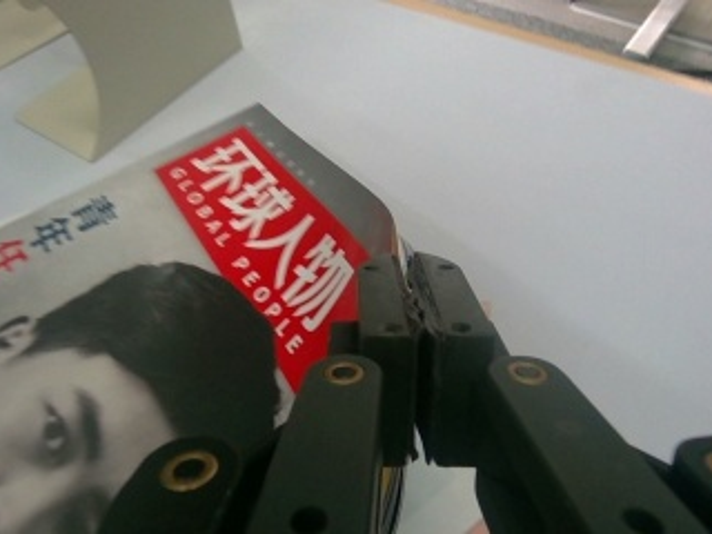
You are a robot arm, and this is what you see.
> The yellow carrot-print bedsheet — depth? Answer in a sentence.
The camera can't see the yellow carrot-print bedsheet from here.
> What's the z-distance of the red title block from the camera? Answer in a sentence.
The red title block sits about 206 mm away.
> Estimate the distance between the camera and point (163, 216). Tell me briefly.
Roughly 216 mm.
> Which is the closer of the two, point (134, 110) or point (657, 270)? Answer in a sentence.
Point (657, 270) sits closer.
